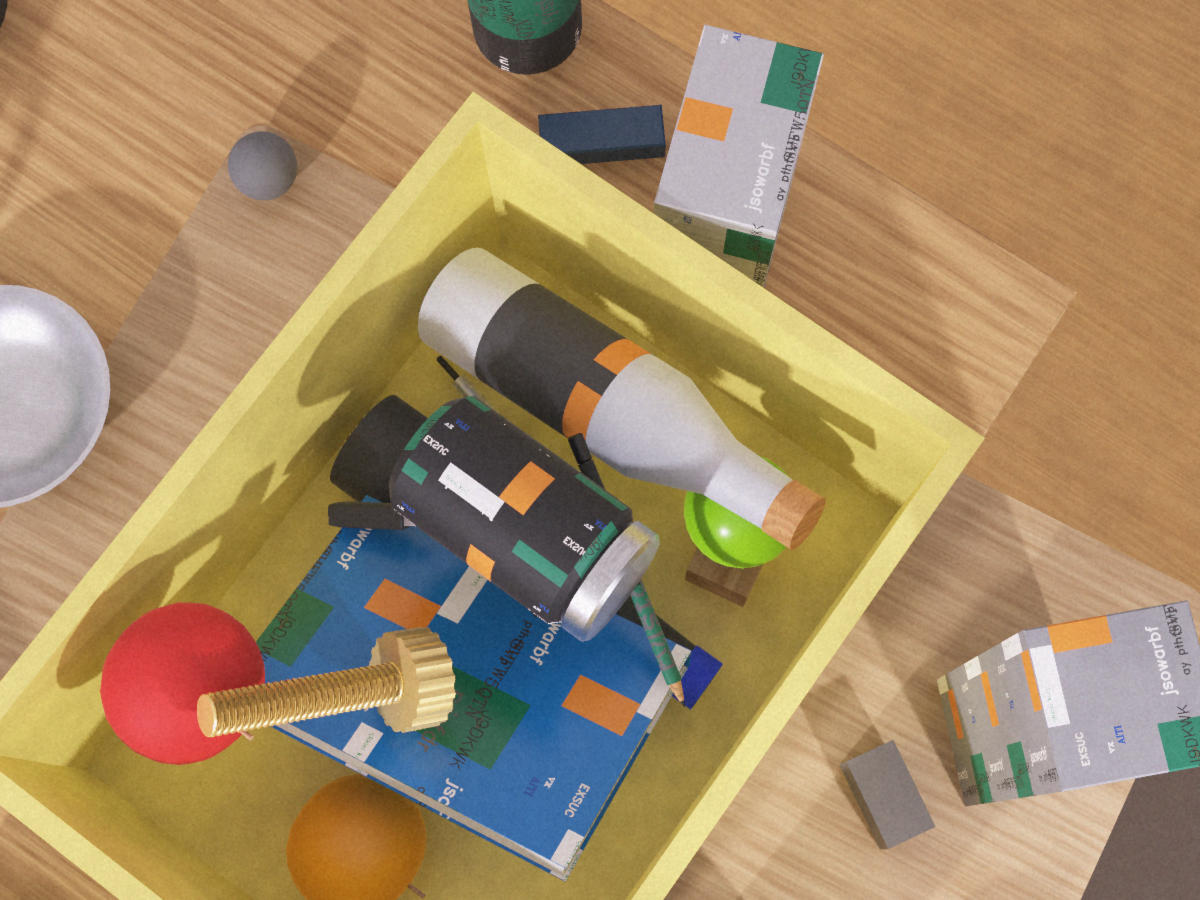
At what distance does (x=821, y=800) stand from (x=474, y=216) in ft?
1.209

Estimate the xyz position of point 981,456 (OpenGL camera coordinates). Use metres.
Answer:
(0.425, -0.007, -1.917)

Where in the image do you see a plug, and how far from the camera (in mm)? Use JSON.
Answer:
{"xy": [366, 516], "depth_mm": 888}

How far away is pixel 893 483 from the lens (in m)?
0.921

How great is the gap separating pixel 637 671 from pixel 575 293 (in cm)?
24.7

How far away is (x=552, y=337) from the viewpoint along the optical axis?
2.866 feet

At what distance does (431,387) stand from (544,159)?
0.194 meters

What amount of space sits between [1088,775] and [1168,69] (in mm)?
1494

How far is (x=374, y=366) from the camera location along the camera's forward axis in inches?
37.15

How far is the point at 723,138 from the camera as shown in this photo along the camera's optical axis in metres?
0.846

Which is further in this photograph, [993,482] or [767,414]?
[993,482]

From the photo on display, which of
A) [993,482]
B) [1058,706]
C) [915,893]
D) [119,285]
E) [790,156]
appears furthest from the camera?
[993,482]

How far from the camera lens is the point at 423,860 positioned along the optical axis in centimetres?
92.6

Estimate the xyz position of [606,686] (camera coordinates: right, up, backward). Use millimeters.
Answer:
(3, -117, -854)

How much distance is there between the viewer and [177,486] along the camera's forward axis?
2.639 feet

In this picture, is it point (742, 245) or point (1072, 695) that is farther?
point (742, 245)

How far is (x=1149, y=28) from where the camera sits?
2.034m

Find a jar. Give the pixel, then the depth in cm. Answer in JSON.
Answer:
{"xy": [521, 516], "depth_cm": 79.1}

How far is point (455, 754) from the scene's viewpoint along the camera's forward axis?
829 mm
